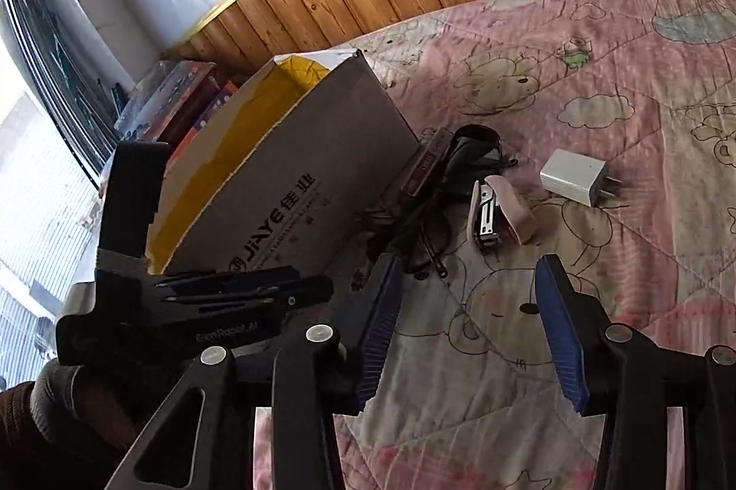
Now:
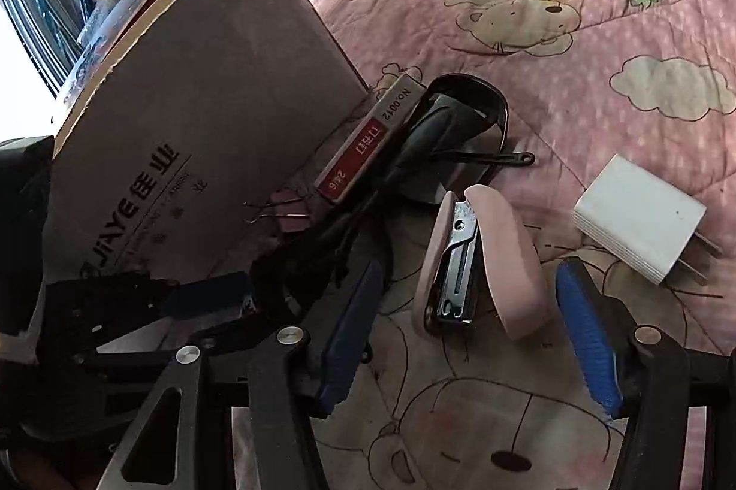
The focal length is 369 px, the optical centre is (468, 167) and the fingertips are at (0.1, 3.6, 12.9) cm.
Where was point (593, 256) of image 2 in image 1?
[556, 200]
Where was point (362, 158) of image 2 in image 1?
[425, 171]
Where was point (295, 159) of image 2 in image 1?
[377, 187]
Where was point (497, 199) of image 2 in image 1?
[502, 179]
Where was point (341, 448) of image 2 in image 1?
[430, 335]
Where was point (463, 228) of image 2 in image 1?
[486, 195]
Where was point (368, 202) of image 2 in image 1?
[433, 197]
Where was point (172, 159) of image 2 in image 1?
[310, 183]
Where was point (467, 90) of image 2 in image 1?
[477, 131]
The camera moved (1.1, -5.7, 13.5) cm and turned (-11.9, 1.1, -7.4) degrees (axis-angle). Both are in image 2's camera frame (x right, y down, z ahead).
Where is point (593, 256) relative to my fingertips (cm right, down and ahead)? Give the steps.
In image 1: (556, 200)
Lens distortion: small
With the camera's turn undone = (556, 200) rotated by (11.9, -1.1, 7.4) degrees = (549, 134)
Disparity in y = 134 - 256 = -122 px
Pixels from centre = 134 - 167 = -33 px
Depth = (focal length * move down - pixels from centre * move ahead) / disparity = (369 * (-5.7) - (-33) * 13.5) / (-122) = (-2103.3 - (-445.5)) / (-122) = -1657.8 / (-122) = 13.6 cm
Right of the camera ~ 4.9 cm
Down from the camera ~ 3.4 cm
Offset = (right, down, depth) - fingertips = (4.9, 3.4, 13.6) - (0.1, 3.6, 12.9) = (4.8, -0.2, 0.7) cm
Is that point where the fingertips would close? maybe
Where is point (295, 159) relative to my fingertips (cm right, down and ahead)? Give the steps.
In image 1: (377, 187)
Lens distortion: too large to triangulate
Depth by eye ~ 19.7 cm
Right of the camera ~ -10.0 cm
Down from the camera ~ -0.5 cm
Offset = (right, down, depth) - fingertips = (-10.0, -0.5, 19.7) - (0.1, 3.6, 12.9) = (-10.1, -4.1, 6.8) cm
Is that point where the fingertips would close? no
